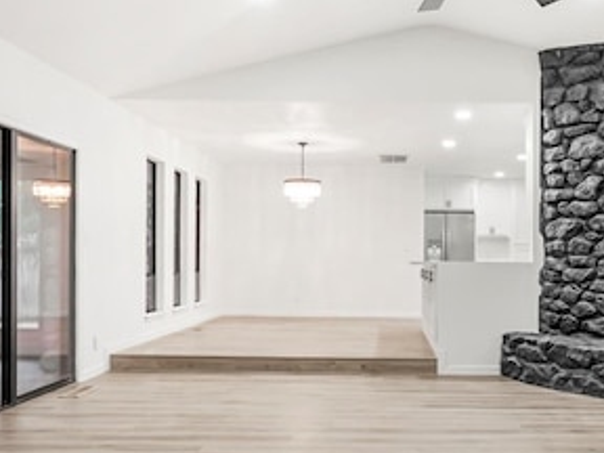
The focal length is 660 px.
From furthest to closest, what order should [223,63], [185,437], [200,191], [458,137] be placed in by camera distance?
[200,191]
[458,137]
[223,63]
[185,437]

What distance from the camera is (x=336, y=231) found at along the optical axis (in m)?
10.9

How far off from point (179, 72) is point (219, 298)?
202 inches

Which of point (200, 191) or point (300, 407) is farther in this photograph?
point (200, 191)

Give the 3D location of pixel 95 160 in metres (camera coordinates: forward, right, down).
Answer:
(6.54, -1.89, -0.60)

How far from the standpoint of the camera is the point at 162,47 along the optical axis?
5847 mm

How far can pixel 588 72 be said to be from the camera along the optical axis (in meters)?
5.72

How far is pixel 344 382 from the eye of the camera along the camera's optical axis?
5952 mm

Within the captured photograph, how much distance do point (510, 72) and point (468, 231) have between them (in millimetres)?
5678

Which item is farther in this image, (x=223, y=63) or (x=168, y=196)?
(x=168, y=196)

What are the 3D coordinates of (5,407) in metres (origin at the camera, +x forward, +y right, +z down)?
(5.19, -2.20, 1.38)

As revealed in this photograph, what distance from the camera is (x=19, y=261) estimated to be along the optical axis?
541 cm

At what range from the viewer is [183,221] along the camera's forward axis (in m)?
9.40

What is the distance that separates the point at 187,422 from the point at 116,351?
252cm

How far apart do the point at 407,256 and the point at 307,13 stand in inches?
232

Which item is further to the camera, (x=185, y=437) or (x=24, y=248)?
(x=24, y=248)

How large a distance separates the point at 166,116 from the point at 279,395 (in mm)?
3586

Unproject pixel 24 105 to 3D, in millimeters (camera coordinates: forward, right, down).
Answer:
(5353, -2052, -886)

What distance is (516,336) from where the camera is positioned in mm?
5935

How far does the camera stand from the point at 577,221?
5718 millimetres

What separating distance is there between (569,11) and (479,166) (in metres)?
5.41

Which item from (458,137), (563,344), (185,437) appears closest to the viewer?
(185,437)

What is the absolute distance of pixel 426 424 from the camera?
436cm
